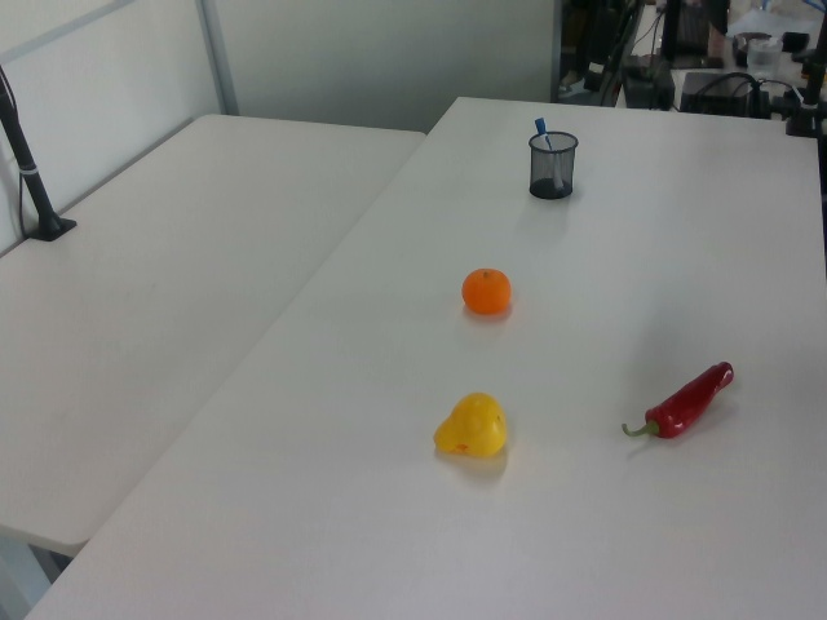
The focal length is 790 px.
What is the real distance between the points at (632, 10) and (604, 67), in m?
0.08
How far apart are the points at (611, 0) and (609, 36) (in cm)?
4.9
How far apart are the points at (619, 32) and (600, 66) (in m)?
0.05
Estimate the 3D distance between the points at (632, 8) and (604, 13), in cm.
8.2
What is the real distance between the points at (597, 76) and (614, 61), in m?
0.10
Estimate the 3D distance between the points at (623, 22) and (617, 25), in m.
0.04
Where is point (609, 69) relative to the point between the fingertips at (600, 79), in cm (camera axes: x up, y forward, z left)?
2.3, 3.2, -2.0
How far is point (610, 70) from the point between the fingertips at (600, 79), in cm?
4.4
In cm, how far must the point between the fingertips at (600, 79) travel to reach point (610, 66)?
4.4
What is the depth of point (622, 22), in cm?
96.8
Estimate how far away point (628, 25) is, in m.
0.97
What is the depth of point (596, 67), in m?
0.99
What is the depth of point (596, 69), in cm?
99.0
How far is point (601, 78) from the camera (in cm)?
99.5
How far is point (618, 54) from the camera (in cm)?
106.2
